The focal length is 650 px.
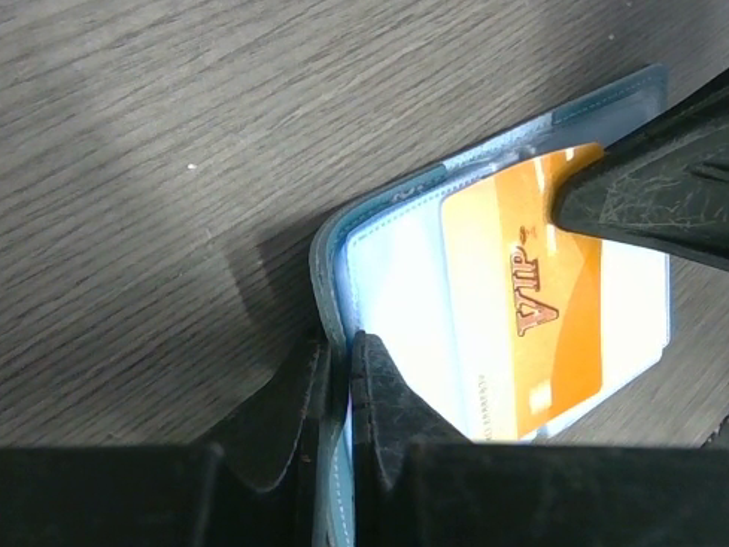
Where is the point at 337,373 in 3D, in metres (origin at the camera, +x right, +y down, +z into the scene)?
(-0.006, 0.022, 0.143)

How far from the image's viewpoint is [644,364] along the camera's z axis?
231 mm

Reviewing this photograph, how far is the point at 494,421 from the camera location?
0.190m

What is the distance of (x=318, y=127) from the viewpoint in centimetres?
13.7

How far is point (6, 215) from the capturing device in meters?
0.104

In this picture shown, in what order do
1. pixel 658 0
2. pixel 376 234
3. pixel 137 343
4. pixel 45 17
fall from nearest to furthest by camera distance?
pixel 45 17
pixel 137 343
pixel 376 234
pixel 658 0

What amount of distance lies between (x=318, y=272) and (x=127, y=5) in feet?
0.207

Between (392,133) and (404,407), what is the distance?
0.248ft

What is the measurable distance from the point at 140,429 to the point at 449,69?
0.354 feet

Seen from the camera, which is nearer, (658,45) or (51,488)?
(51,488)

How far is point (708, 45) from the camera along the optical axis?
0.230 meters

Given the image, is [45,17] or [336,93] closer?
[45,17]

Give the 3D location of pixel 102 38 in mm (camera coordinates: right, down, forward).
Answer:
(-44, -39, 106)

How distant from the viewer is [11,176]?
10.3cm

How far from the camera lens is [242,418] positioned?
0.300 ft

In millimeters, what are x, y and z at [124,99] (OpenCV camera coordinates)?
(-42, -30, 111)

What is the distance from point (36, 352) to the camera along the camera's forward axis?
0.113 metres

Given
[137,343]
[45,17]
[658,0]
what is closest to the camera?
[45,17]

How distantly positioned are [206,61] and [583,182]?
0.342 feet

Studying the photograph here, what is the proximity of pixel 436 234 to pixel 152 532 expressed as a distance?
0.130m

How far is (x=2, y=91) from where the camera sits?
0.324 feet
